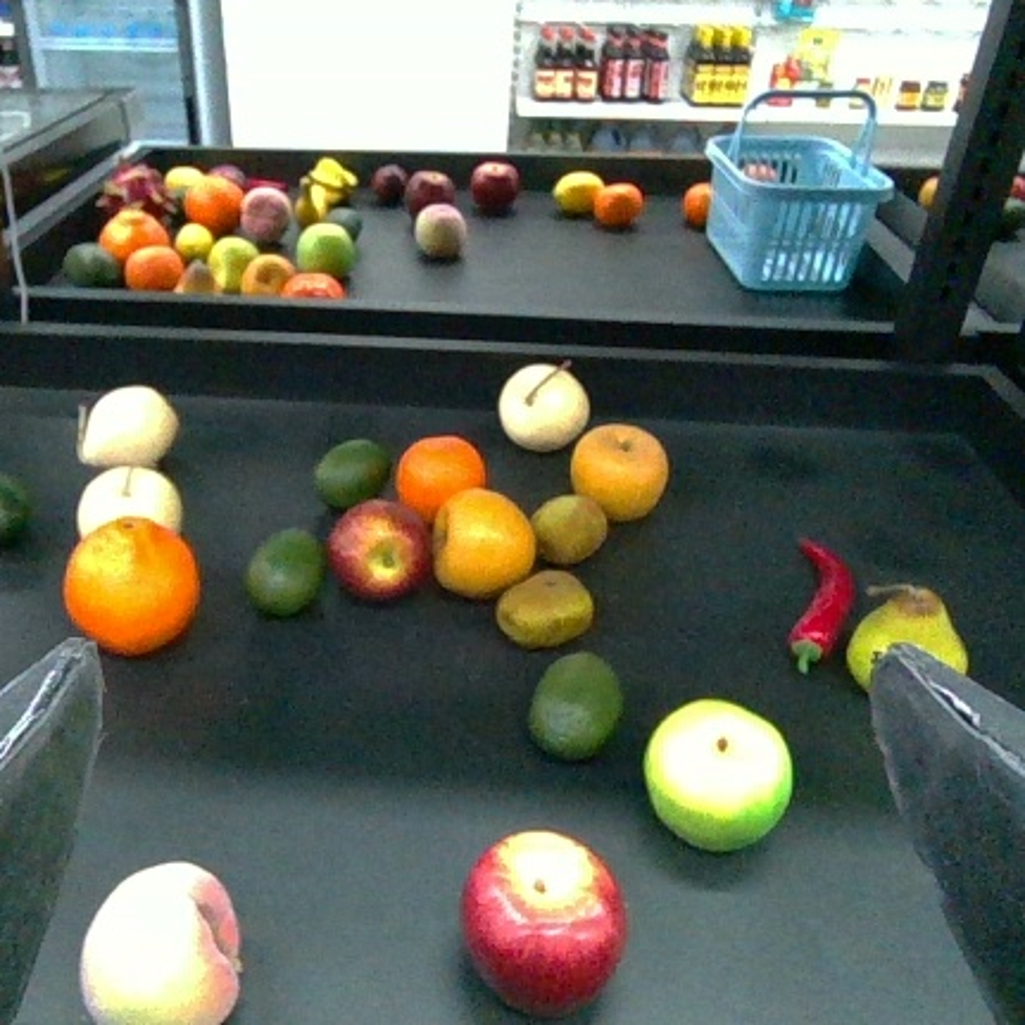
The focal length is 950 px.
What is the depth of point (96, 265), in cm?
134.1
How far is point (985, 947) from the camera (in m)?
0.09
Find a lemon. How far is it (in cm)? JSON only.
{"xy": [576, 193], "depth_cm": 180.8}
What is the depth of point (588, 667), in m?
0.63
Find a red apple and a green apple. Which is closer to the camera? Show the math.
Red apple: at (543, 919), depth ≈ 44.9 cm
Green apple: at (717, 771), depth ≈ 53.5 cm
Comparison: 44.9 < 53.5
Answer: red apple
